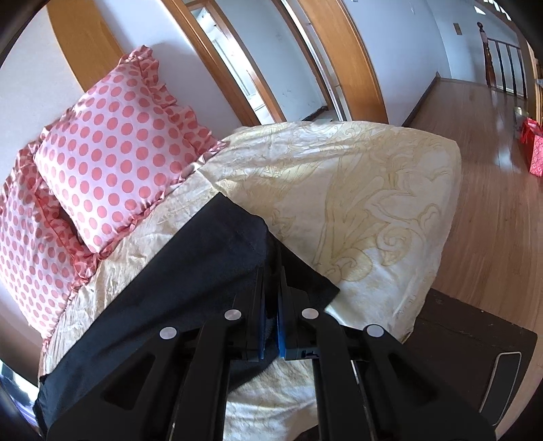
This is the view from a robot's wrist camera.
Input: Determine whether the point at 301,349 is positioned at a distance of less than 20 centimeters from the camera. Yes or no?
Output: yes
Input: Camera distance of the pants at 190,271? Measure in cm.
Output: 16.6 centimeters
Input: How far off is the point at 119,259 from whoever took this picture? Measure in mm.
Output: 314 millimeters
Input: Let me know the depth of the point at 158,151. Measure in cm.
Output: 38.1 centimeters
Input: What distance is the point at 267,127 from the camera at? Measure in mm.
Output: 377 millimeters
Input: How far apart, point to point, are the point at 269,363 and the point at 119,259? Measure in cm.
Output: 35.5 centimeters
